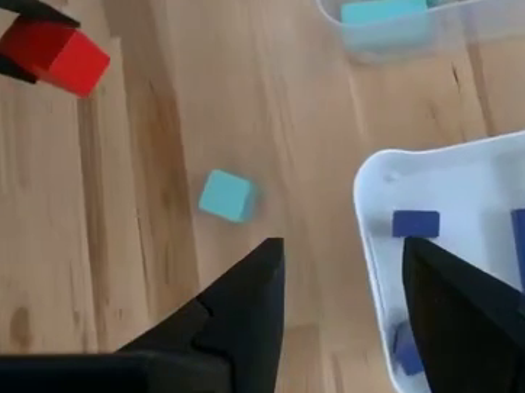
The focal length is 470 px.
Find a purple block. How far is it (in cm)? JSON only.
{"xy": [416, 224], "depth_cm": 25.0}
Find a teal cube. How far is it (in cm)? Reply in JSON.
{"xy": [229, 193], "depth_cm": 32.3}
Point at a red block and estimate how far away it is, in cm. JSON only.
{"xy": [50, 48], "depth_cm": 25.5}
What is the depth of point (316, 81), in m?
0.35
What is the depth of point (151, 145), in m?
0.37
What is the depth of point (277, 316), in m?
0.09
